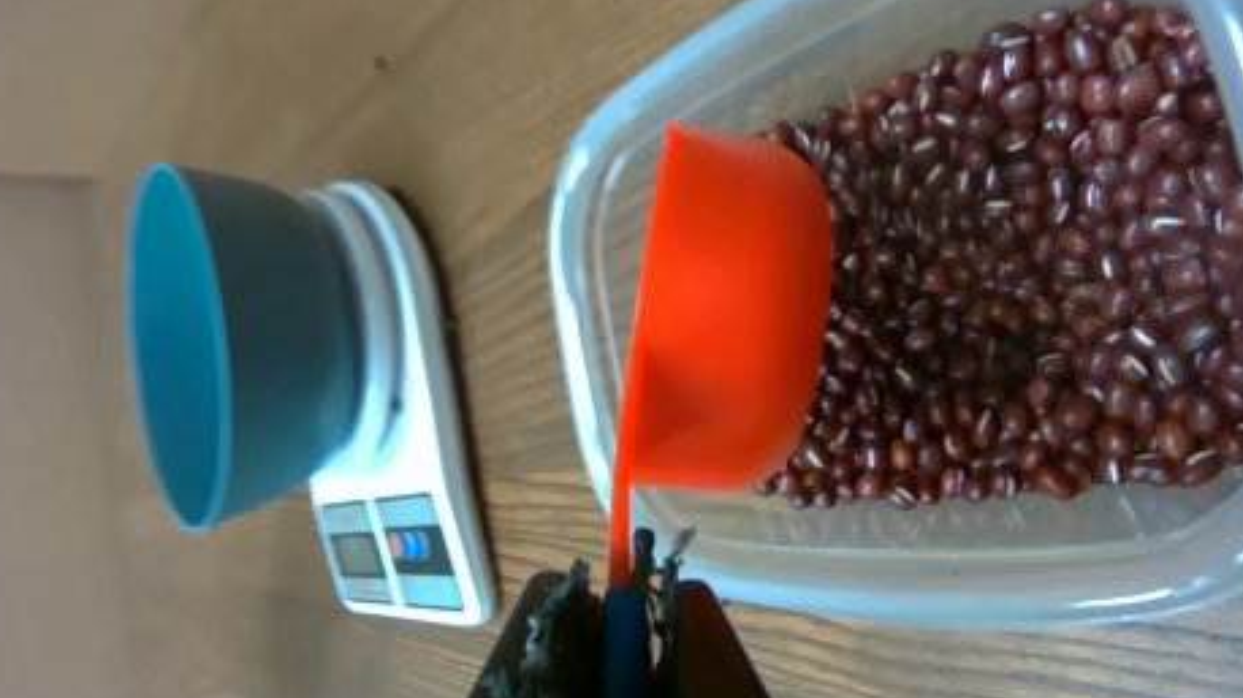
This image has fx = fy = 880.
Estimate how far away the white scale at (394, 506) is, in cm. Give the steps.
True span ≈ 21.4 cm
Edge pixels: (337, 183), (417, 618)
Span in pixels = √((417 - 337)² + (618 - 183)²) = 442 px
Depth = focal length · true span / span in pixels = 880 · 21.4 / 442 = 42.6 cm
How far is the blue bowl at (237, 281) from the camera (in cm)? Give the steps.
True span ≈ 13.9 cm
Edge pixels: (232, 177), (256, 505)
Span in pixels = √((256 - 232)² + (505 - 177)²) = 329 px
Depth = focal length · true span / span in pixels = 880 · 13.9 / 329 = 37.2 cm
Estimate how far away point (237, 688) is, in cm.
70.6
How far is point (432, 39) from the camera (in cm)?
41.0
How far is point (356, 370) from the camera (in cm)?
38.8
